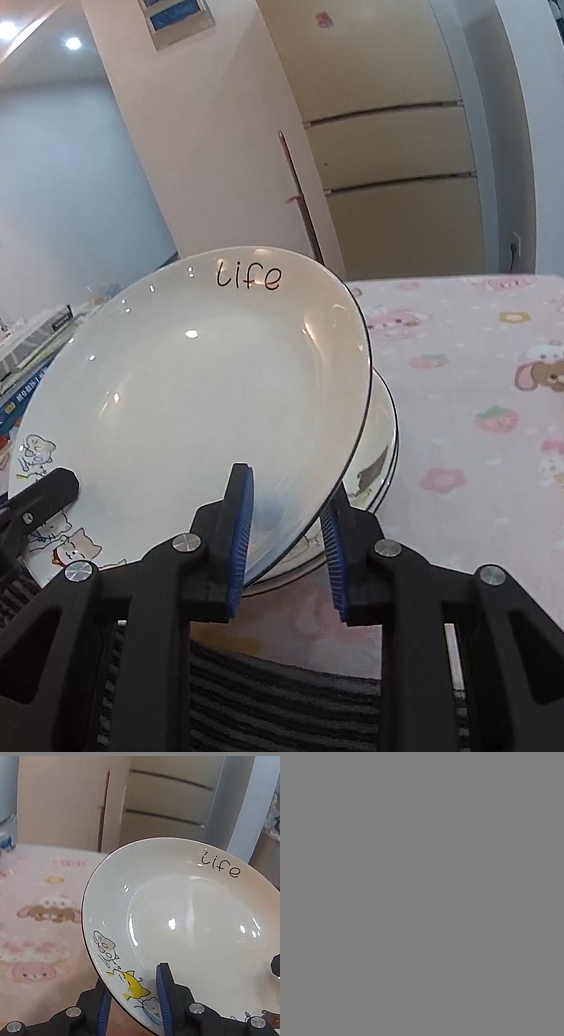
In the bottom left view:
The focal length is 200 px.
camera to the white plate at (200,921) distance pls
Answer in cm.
17.4 cm.
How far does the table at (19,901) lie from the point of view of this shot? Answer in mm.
270 mm.
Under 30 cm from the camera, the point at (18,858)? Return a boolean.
False
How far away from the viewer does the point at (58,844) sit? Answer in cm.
166.3 cm.
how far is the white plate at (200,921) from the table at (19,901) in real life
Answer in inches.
10.1 in.
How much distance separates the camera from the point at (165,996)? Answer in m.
0.085 m.
